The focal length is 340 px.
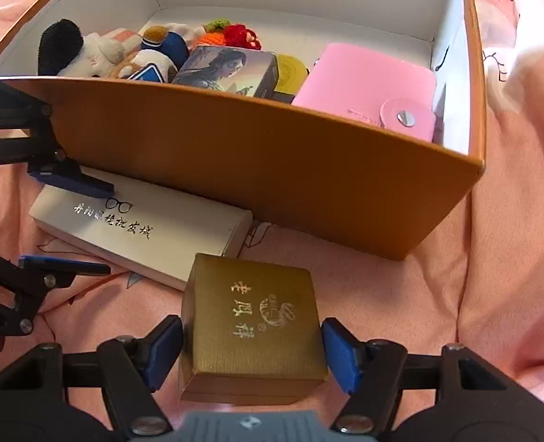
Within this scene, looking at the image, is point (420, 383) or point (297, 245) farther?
point (297, 245)

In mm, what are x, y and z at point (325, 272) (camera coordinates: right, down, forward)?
(28, 27, 185)

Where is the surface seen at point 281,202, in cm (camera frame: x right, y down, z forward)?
(0.4, -0.9, 16.9)

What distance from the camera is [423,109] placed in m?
0.161

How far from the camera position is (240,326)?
0.389ft

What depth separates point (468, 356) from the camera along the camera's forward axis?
80 millimetres

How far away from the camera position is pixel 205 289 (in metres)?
0.125

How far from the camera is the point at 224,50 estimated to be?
20.2 cm

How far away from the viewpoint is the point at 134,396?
0.065 m

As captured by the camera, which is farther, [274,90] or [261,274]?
[274,90]

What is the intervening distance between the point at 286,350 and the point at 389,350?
1.54 inches

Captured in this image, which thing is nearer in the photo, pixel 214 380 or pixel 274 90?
pixel 214 380

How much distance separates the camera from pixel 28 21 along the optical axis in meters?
0.173

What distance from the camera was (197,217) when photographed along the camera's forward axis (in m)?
0.181

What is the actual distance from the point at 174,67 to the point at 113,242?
114 millimetres

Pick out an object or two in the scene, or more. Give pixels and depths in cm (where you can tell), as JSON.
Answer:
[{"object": "pink bedsheet", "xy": [540, 254]}, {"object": "orange storage box", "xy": [259, 151], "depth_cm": 13.6}, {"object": "gold gift box", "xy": [259, 322], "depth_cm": 12.1}, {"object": "picture tin", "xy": [226, 67], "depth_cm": 19.5}, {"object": "case", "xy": [147, 225], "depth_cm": 18.0}, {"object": "pink snap wallet", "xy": [370, 88]}]

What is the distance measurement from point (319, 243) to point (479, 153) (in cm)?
10.8

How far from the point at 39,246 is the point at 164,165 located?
4.40 inches
